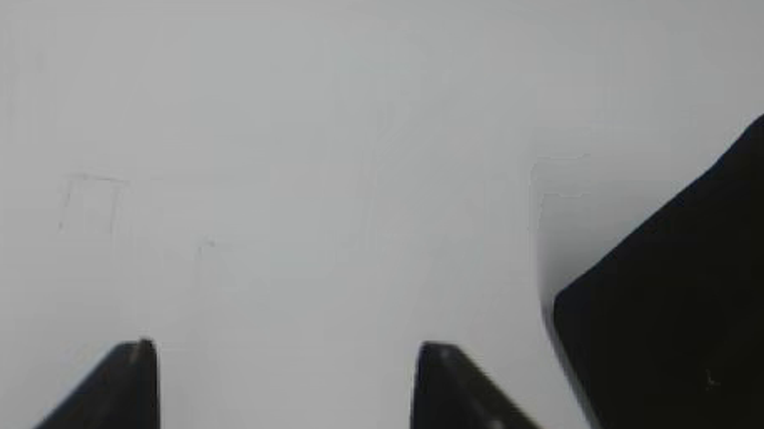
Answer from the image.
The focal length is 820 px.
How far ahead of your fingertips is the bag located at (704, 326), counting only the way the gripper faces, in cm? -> 15.3 cm
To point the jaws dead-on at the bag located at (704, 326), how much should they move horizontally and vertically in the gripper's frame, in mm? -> 147 mm to the right, then 75 mm down
